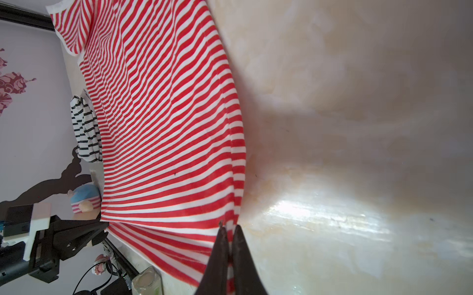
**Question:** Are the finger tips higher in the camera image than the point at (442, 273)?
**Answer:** Yes.

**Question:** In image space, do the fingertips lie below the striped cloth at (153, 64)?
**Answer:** Yes.

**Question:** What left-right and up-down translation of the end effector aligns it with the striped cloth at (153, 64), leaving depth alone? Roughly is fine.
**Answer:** 9 cm to the left, 8 cm up.

